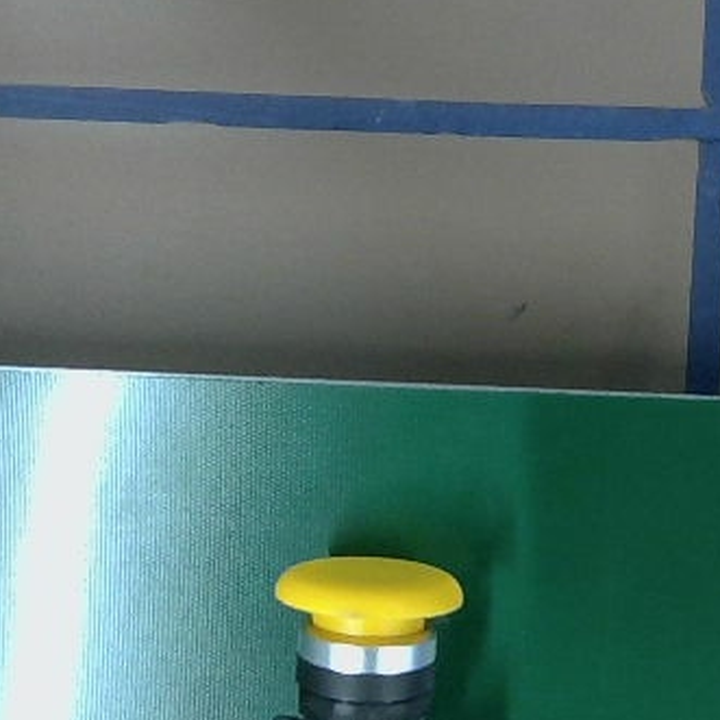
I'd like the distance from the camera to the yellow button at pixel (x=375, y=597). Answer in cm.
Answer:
20.6 cm
